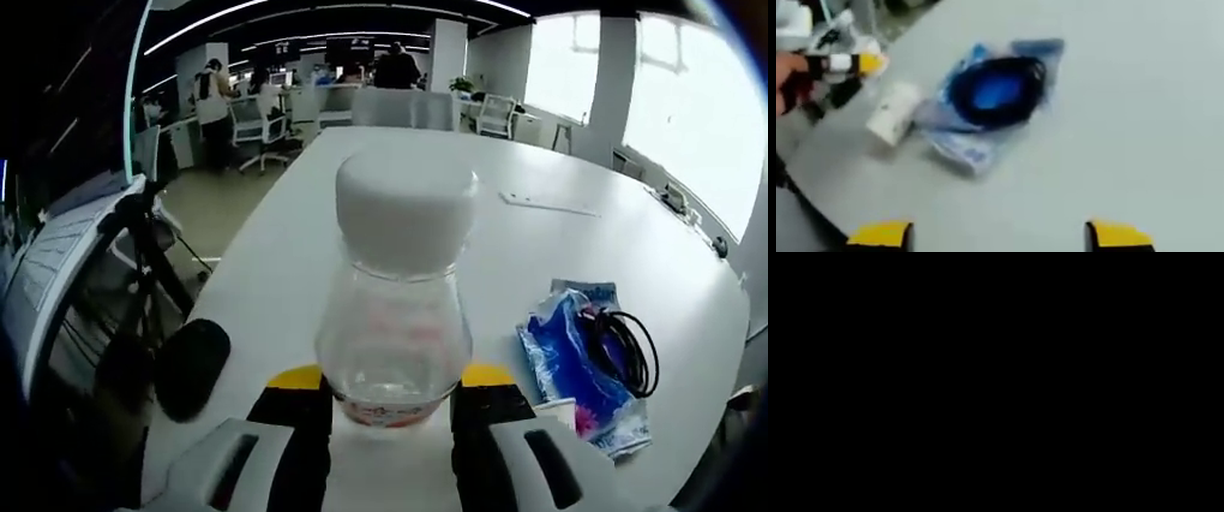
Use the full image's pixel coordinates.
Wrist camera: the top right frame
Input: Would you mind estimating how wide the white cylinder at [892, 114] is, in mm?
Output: The white cylinder at [892, 114]: about 47 mm.
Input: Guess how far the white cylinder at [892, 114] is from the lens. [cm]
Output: I'd estimate 31.3 cm.
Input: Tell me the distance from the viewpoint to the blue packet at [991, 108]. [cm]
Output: Looks like 29.7 cm.
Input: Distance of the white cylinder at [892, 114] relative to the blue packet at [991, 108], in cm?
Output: That's roughly 12.5 cm.
